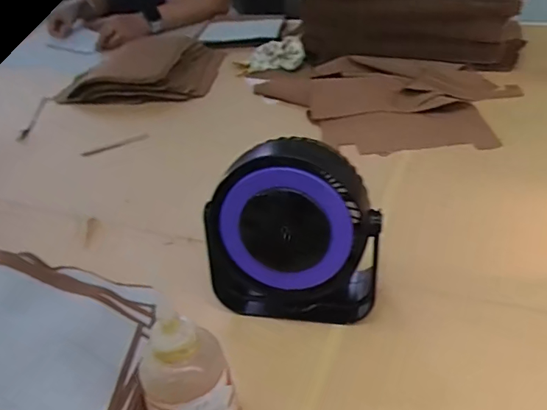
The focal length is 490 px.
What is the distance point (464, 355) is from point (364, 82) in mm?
514

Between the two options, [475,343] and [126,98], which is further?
[126,98]

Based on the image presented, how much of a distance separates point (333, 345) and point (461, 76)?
588 mm

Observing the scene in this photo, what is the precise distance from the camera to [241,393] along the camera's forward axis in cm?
40.7

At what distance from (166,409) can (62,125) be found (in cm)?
68.0

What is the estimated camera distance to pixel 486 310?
45.9cm

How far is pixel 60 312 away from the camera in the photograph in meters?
0.388

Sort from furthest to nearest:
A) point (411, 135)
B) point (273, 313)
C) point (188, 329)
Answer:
point (411, 135) > point (273, 313) > point (188, 329)

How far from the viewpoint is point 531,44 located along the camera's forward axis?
0.910 meters

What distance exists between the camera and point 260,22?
3.876ft

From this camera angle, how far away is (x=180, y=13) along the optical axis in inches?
50.68

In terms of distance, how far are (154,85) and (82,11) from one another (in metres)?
0.638

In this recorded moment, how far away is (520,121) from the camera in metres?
0.708

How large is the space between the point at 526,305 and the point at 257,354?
9.97 inches

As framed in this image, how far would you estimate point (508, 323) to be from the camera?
446 millimetres

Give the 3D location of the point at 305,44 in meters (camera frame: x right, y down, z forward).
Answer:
(0.061, -0.310, 0.956)

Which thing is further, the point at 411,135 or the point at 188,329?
the point at 411,135

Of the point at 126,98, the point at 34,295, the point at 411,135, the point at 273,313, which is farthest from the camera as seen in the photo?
the point at 126,98

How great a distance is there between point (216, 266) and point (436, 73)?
1.830 ft

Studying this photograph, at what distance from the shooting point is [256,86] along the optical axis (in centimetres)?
90.7

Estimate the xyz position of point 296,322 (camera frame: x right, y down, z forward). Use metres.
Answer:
(0.022, 0.111, 0.468)

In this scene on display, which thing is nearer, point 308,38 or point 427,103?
point 427,103

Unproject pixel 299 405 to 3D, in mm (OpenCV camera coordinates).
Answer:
(20, 159, 390)
